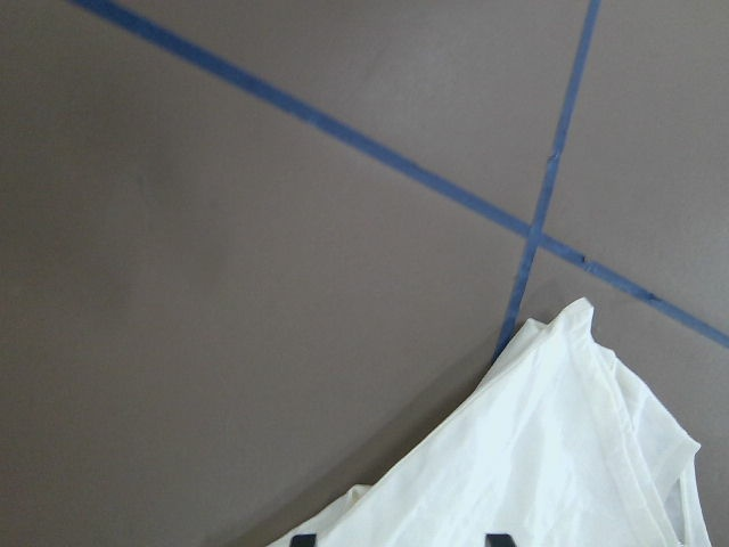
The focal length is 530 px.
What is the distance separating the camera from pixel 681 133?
421mm

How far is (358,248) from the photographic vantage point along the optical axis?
0.957 feet

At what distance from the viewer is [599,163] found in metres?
0.377

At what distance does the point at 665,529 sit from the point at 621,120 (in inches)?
12.06

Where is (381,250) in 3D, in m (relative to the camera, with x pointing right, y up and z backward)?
(0.009, 0.015, -0.298)

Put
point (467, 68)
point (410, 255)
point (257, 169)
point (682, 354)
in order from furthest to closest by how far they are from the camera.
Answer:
point (682, 354) → point (467, 68) → point (410, 255) → point (257, 169)

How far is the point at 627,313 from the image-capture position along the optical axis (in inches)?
14.94

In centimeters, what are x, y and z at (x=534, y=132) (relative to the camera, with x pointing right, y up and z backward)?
(11.2, 9.5, -35.0)

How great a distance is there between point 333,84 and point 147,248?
130mm

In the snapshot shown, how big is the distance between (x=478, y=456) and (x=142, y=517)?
7.31 inches

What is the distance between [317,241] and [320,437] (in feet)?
0.343

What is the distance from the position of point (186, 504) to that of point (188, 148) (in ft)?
0.559

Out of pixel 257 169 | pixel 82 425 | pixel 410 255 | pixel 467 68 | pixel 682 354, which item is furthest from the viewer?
pixel 682 354

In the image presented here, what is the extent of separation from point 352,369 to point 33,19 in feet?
0.726

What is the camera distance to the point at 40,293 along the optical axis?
0.745ft

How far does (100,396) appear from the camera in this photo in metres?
0.238

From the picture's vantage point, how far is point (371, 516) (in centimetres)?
28.7

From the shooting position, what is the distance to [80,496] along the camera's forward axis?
0.234 metres

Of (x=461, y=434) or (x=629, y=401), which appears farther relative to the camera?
(x=629, y=401)

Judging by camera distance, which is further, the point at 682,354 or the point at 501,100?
the point at 682,354

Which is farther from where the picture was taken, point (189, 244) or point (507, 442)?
point (507, 442)

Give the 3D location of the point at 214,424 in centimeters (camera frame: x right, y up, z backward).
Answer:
(-7.3, -7.2, -25.9)

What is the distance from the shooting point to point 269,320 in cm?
27.0
